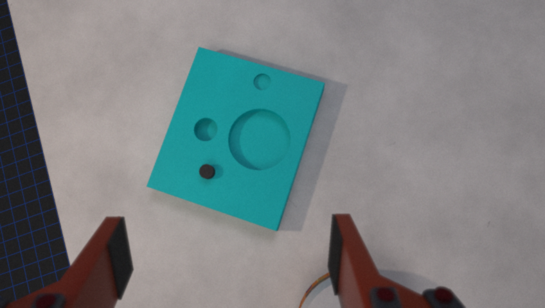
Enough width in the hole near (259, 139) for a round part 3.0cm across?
Yep
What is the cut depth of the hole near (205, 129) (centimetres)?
1.0cm
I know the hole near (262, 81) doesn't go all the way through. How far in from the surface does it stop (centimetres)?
0.3cm
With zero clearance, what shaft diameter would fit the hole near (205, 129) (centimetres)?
1.9cm
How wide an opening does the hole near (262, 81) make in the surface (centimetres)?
1.4cm
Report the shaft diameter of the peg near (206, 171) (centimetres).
1.1cm
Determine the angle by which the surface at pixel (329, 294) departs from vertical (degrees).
90°
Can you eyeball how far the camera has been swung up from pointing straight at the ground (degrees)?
10°
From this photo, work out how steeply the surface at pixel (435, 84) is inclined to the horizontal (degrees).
0°
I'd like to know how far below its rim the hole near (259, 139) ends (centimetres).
0.8cm
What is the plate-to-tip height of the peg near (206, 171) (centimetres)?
0.7cm
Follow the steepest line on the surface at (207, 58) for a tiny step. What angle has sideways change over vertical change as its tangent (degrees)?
90°
